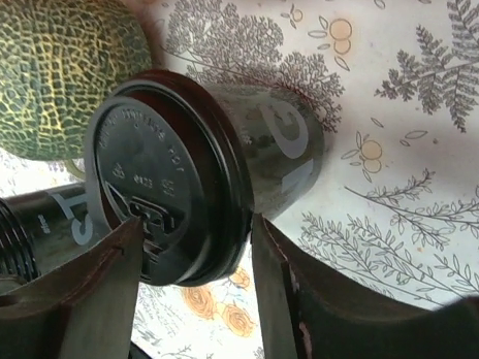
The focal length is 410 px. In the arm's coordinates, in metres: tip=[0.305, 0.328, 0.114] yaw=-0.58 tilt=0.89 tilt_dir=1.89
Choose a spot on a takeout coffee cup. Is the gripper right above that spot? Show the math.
Takeout coffee cup: at (283, 145)
Going straight down, the gripper lands at: (196, 227)
Gap right in the image ≈ 0.004 m
Gap up in the image ≈ 0.022 m
Image right, in the arm's axes = (cos(yaw), sin(yaw)) = (cos(-0.58), sin(-0.58)) = (0.836, -0.548)
Image up, in the arm's axes = (-sin(yaw), cos(yaw)) = (0.548, 0.836)
Move = gap right · image right + gap up · image up = 0.004 · (0.836, -0.548) + 0.022 · (0.548, 0.836) = (0.015, 0.016) m
Target = tip + move = (0.305, 0.328) + (0.015, 0.016) = (0.320, 0.344) m
Distance to move = √(0.015² + 0.016²) = 0.022 m
Lined up (within 0.02 m)? 0.022 ≥ 0.02, so no
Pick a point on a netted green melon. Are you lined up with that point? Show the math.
Netted green melon: at (45, 63)
Going straight down, the gripper lands at: (196, 227)
Gap right in the image ≈ -0.107 m
Gap up in the image ≈ 0.052 m
Image right, in the arm's axes = (cos(yaw), sin(yaw)) = (cos(-0.58), sin(-0.58)) = (0.836, -0.548)
Image up, in the arm's axes = (-sin(yaw), cos(yaw)) = (0.548, 0.836)
Move = gap right · image right + gap up · image up = -0.107 · (0.836, -0.548) + 0.052 · (0.548, 0.836) = (-0.061, 0.102) m
Target = tip + move = (0.305, 0.328) + (-0.061, 0.102) = (0.244, 0.430) m
Distance to move = √((-0.061)² + 0.102²) = 0.119 m
Lined up (within 0.02 m)? 0.119 ≥ 0.02, so no
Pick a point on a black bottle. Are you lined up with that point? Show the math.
Black bottle: at (14, 228)
Going straight down, the gripper lands at: (196, 227)
Gap right in the image ≈ -0.190 m
Gap up in the image ≈ -0.072 m
Image right, in the arm's axes = (cos(yaw), sin(yaw)) = (cos(-0.58), sin(-0.58)) = (0.836, -0.548)
Image up, in the arm's axes = (-sin(yaw), cos(yaw)) = (0.548, 0.836)
Move = gap right · image right + gap up · image up = -0.190 · (0.836, -0.548) + (-0.072) · (0.548, 0.836) = (-0.198, 0.044) m
Target = tip + move = (0.305, 0.328) + (-0.198, 0.044) = (0.107, 0.372) m
Distance to move = √((-0.198)² + 0.044²) = 0.203 m
Lined up (within 0.02 m)? 0.203 ≥ 0.02, so no
